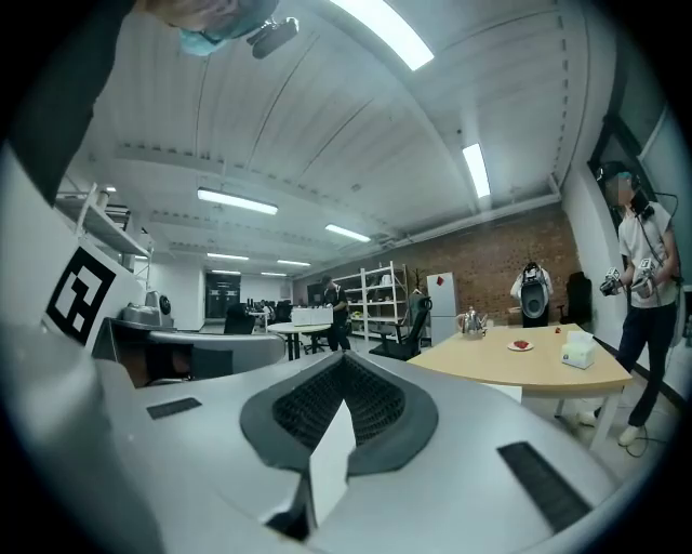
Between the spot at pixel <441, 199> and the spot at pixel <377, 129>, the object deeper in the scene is the spot at pixel <441, 199>.
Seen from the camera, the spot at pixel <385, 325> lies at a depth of 13.8 feet.
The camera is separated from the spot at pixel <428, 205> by 9.7 feet.
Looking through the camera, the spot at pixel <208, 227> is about 9.6 feet away.
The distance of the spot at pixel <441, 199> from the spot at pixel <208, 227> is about 16.3 feet.
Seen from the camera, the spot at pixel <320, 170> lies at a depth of 6.8 feet.
